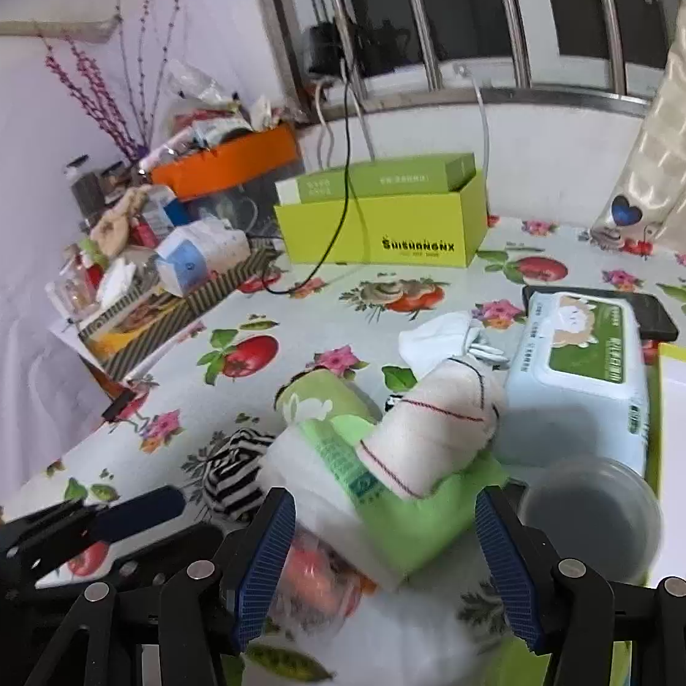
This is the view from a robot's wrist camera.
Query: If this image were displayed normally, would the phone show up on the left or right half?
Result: Right.
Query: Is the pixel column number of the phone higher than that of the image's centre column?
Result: Yes.
